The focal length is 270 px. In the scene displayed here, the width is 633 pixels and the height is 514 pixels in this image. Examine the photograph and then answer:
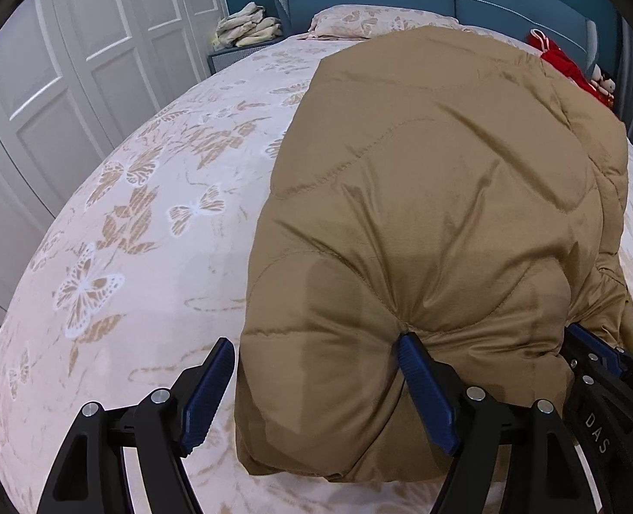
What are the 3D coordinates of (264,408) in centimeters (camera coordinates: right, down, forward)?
(-2.0, 5.8, 9.0)

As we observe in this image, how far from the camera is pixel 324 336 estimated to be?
0.306 feet

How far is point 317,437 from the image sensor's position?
3.21 inches

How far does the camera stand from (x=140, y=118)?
94.5 centimetres

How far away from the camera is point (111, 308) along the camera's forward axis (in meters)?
0.182

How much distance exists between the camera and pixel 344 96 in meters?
0.135

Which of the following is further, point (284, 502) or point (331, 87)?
point (331, 87)

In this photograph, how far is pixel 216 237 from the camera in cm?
21.6

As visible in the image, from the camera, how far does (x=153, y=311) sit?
0.178 m

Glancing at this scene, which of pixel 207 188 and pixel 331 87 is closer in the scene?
pixel 331 87

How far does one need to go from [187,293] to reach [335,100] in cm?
16.7

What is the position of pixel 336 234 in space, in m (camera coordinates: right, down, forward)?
(0.008, -0.009, 0.104)

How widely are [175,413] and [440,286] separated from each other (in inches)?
4.01

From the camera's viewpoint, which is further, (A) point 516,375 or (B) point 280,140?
(B) point 280,140

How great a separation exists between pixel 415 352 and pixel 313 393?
0.041 metres

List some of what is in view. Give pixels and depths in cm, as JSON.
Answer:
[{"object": "bed", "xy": [140, 224], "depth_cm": 24.0}]

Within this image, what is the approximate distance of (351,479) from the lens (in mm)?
84

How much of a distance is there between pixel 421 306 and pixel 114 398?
211 millimetres
